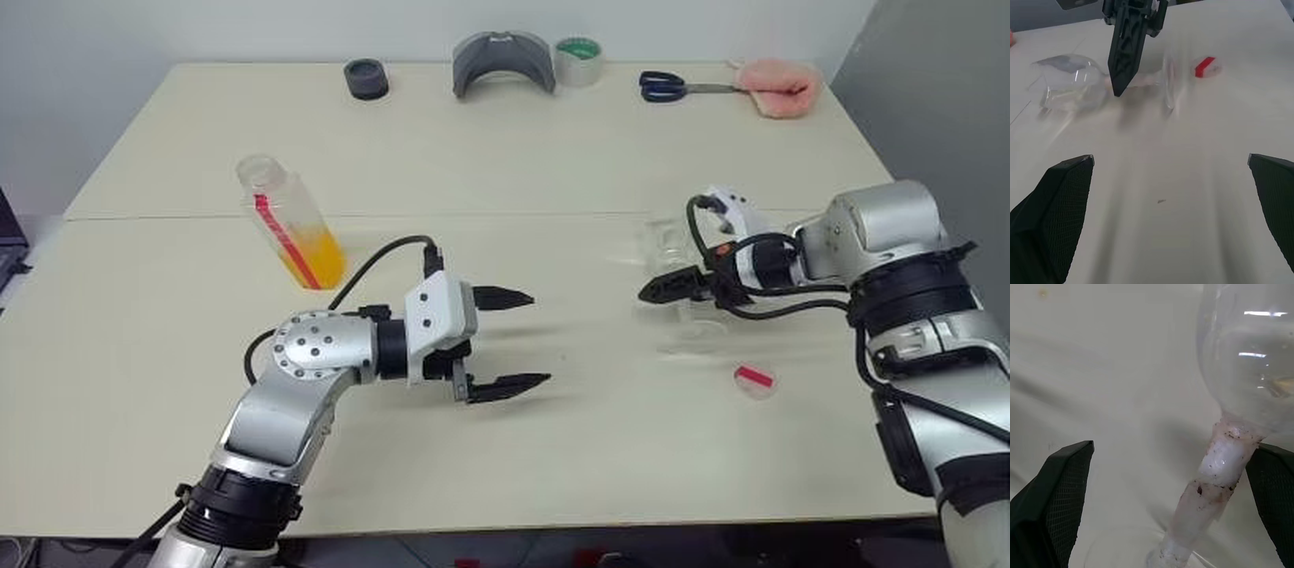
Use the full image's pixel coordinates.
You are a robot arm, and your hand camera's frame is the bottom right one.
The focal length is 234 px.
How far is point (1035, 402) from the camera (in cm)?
22.1
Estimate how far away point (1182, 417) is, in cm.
14.2
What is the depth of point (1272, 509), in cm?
7.7
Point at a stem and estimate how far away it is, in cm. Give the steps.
Pixel: (1214, 473)
Edge pixels: (1185, 488), (1224, 510)
Size in pixels = sqrt((1224 - 1185)^2 + (510 - 488)^2) = 45 px
Actual size: about 1.6 cm
Distance = focal length * actual size / size in pixels = 234 * 1.6 / 45 = 8.3 cm
